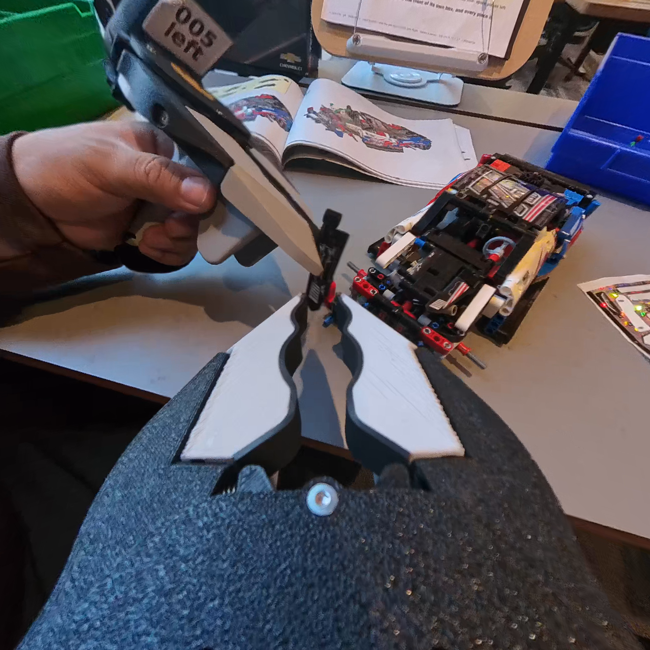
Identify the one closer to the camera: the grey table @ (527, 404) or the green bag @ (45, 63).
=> The grey table
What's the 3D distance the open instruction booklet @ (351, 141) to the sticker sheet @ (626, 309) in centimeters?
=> 34.0 centimeters
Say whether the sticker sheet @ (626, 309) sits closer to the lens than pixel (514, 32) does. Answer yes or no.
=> Yes
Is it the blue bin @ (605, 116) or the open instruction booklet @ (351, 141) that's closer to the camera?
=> The open instruction booklet
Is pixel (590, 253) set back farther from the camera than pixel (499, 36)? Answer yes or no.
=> No
